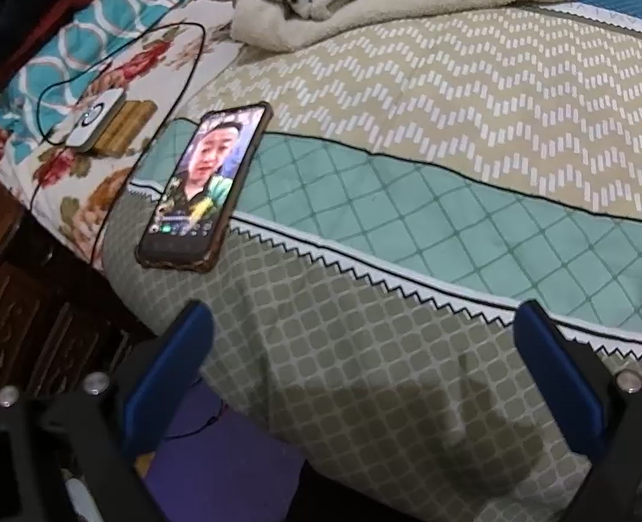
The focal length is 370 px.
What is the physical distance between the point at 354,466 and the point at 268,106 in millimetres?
288

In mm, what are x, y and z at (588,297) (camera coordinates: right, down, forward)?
(157, 28, 178)

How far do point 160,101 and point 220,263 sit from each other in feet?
0.914

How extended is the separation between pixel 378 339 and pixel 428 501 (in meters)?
0.098

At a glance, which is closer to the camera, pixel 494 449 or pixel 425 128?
pixel 494 449

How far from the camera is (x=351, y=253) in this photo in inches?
8.96

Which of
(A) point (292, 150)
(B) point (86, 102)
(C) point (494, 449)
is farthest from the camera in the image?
(B) point (86, 102)

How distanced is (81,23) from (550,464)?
0.820 meters

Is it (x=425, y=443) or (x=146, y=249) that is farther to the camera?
(x=146, y=249)

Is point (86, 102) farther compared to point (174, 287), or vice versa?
point (86, 102)

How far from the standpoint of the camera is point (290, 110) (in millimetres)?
305

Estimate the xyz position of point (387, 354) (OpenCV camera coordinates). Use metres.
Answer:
(0.035, 0.051, 0.193)

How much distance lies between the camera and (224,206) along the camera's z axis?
0.261 metres

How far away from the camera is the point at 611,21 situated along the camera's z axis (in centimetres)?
27.0

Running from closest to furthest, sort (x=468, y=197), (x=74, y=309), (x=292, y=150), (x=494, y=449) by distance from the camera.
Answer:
(x=494, y=449), (x=468, y=197), (x=292, y=150), (x=74, y=309)

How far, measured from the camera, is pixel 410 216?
23.1 cm

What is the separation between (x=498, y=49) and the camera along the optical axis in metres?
0.285

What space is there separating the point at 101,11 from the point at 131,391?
0.719m

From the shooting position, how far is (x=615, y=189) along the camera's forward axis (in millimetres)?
198

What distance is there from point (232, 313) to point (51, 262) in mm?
502

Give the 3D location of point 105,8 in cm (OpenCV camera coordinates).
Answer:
(-42.0, -43.7, 47.6)

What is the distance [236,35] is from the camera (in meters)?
0.334

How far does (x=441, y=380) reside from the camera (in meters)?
0.180
